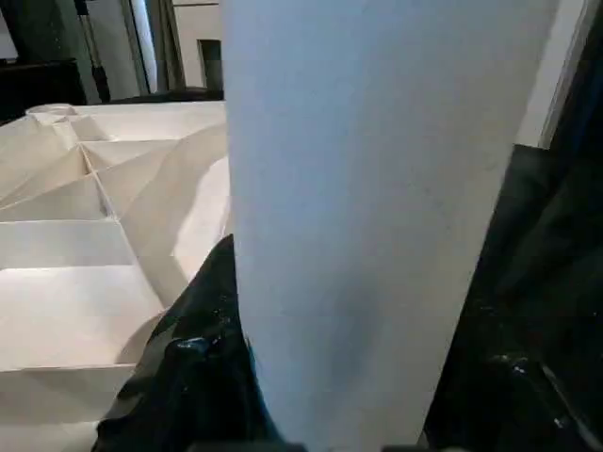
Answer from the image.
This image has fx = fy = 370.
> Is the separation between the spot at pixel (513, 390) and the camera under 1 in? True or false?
False.
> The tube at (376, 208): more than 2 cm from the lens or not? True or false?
True.
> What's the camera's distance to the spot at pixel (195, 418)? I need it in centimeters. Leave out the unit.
6
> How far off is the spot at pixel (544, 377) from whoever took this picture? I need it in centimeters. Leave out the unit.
6
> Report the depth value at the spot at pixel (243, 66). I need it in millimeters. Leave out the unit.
47
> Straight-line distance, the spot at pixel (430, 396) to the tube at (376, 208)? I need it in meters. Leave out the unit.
0.05
